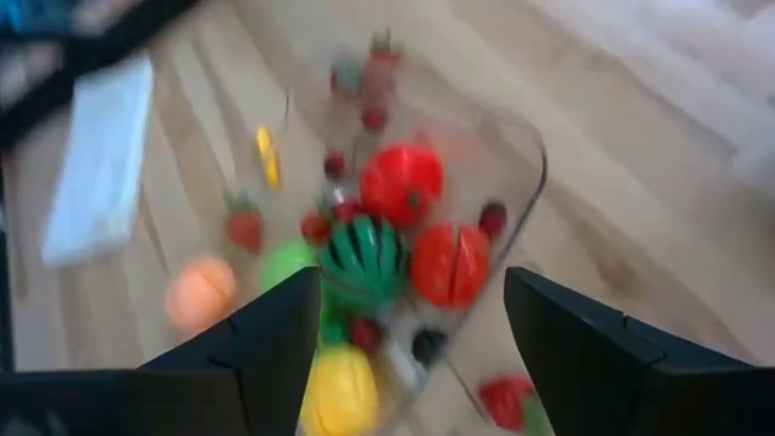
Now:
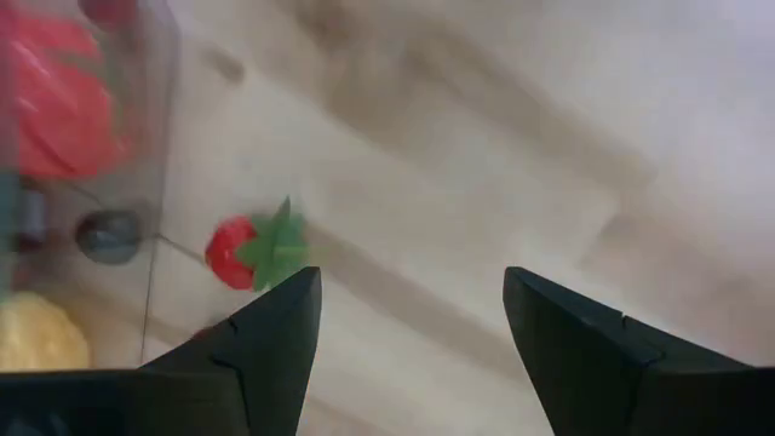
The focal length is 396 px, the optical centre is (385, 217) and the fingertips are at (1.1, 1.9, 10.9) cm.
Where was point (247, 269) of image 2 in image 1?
[518, 416]
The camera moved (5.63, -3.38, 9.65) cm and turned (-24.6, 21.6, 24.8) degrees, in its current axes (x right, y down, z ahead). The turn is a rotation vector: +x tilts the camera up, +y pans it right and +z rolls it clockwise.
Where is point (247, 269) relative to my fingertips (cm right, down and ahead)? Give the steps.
Same point in image 1: (518, 416)
Lens distortion: small
Corrected for the turn = (518, 416) rotated by (24.6, -21.6, -24.8) degrees = (388, 196)
Disparity in x = 388 - 247 = 141 px
Pixels from centre = 388 - 385 = 3 px
Depth = (focal length * move right - pixels from centre * move ahead) / disparity = (396 * 5.63 - 3 * 9.65) / 141 = (2229.48 - 28.95) / 141 = 2200.53 / 141 = 15.6 cm
Right of the camera = (x - centre x) * depth / focal length = (247 - 385) * 15.6 / 396 = -5.4 cm
Down from the camera = (y - centre y) * depth / focal length = (269 - 217) * 15.6 / 396 = 2.0 cm
From the fingertips = (right, down, depth) - fingertips = (-5.4, 2.0, 15.6) - (1.1, 1.9, 10.9) = (-6.5, 0.1, 4.7) cm
Between the fingers? no
